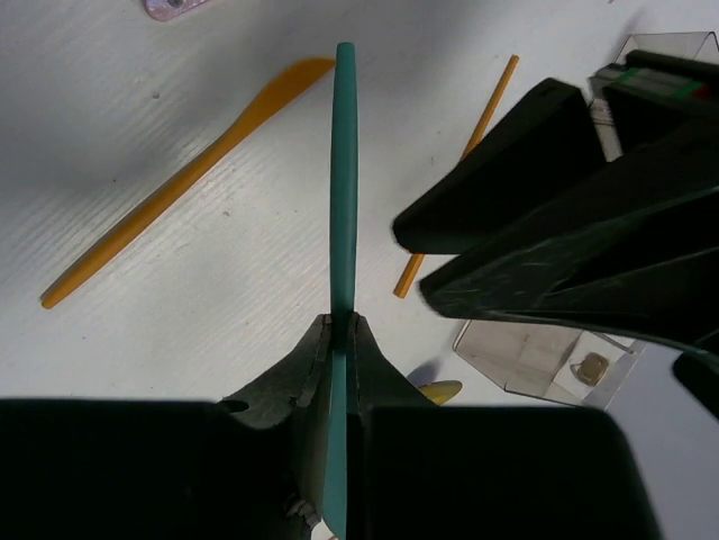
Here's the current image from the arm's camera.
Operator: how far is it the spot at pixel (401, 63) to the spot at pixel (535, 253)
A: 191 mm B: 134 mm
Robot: A: 191 mm
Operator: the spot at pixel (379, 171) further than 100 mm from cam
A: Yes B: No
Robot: A: Yes
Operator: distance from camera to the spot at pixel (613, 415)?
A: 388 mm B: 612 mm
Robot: B: 612 mm
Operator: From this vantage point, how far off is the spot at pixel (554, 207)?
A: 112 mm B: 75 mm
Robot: A: 112 mm
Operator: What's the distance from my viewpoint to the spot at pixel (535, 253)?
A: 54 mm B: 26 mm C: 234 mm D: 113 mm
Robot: D: 113 mm
